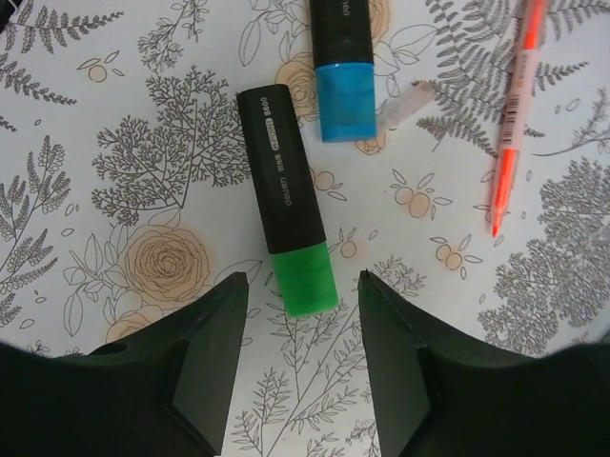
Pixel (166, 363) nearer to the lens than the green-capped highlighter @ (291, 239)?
Yes

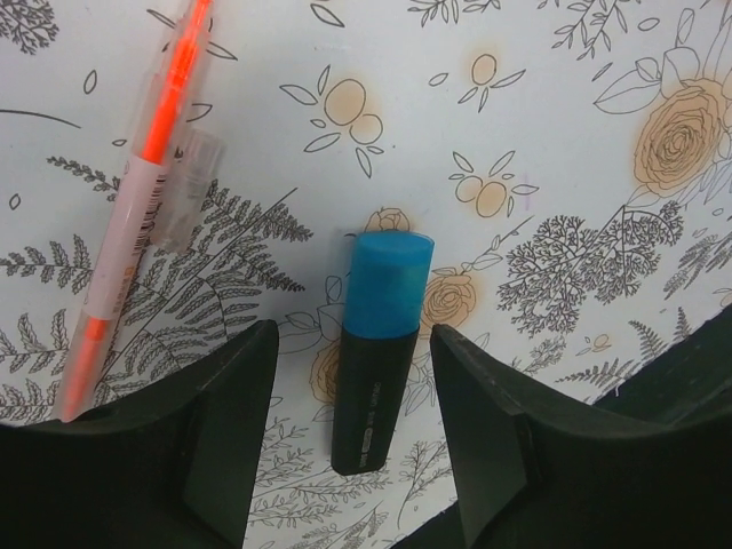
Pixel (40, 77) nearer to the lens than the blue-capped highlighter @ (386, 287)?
Yes

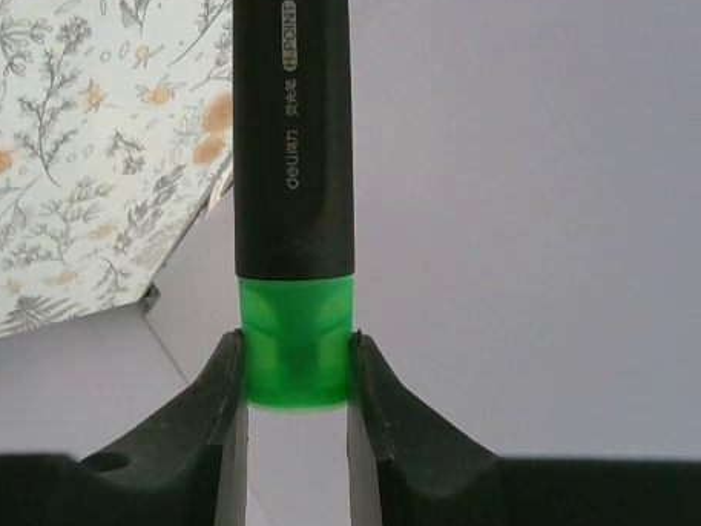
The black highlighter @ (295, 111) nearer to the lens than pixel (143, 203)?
Yes

